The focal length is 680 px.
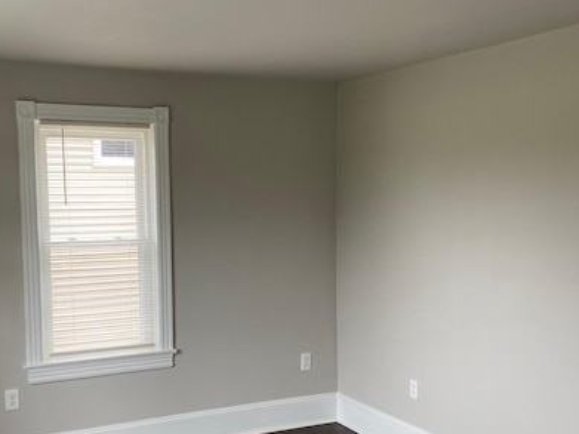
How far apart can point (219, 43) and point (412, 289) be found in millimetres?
1789

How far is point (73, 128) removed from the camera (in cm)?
385

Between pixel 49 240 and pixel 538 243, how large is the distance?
2559mm

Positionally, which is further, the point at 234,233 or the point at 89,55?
the point at 234,233

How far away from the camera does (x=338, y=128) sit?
15.3 feet

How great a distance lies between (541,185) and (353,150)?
1.47 metres

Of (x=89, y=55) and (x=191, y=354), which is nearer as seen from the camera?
(x=89, y=55)

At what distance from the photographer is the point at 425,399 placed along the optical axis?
13.0 ft

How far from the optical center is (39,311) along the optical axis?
3.72 meters

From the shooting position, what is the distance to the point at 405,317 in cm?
411

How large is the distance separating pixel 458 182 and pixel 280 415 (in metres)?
1.92

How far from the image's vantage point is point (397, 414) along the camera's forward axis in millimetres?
4176

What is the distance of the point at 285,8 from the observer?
2.74m

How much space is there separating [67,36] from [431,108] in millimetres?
1977

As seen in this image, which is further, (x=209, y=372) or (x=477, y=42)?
(x=209, y=372)

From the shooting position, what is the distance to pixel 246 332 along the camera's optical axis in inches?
172

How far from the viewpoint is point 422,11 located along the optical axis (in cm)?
286

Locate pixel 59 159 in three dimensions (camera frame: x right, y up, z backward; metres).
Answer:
(-1.30, 0.33, -3.82)

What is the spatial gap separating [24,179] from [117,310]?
3.09 ft

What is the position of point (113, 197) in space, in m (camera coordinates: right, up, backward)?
(-1.04, 0.11, -3.97)

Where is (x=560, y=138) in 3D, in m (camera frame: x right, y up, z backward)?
(1.21, 0.34, -3.23)
